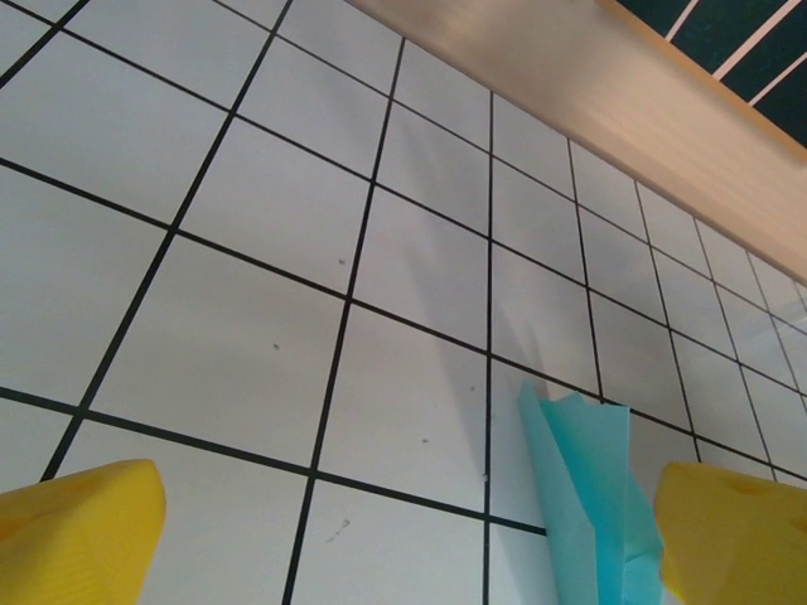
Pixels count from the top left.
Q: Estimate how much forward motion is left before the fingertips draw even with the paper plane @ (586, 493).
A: Approximately 13.1 centimeters
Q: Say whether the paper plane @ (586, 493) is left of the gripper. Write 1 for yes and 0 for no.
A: 0
